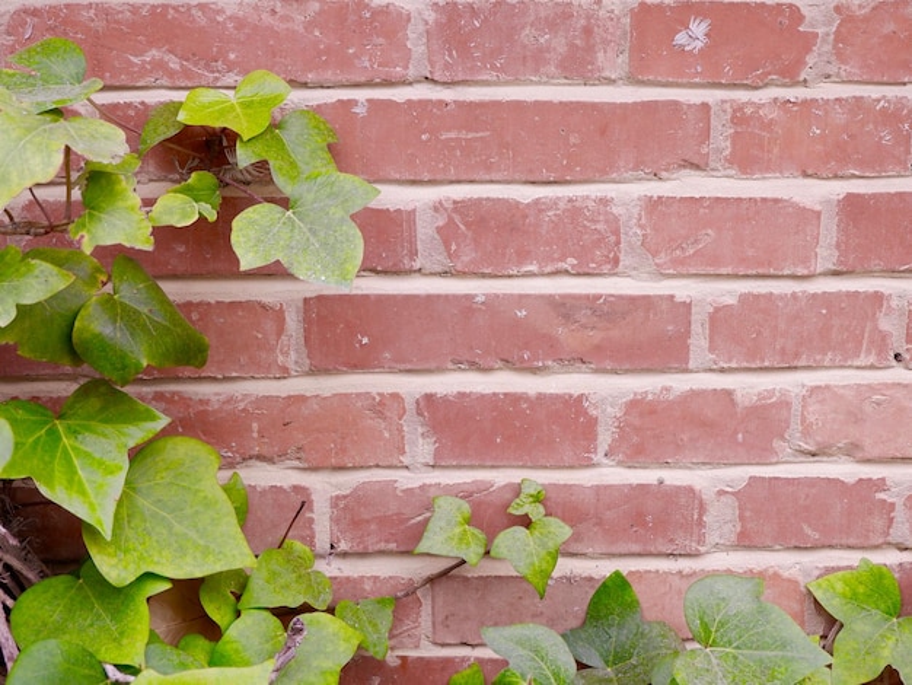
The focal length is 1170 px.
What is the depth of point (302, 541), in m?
0.681
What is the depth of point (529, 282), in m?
0.656
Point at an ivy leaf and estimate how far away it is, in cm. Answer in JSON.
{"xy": [171, 518], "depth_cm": 60.6}
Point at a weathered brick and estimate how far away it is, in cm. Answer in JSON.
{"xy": [517, 139], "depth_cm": 64.1}
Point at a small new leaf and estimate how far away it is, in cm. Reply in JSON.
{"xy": [452, 532], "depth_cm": 65.8}
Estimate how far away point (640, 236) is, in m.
0.651
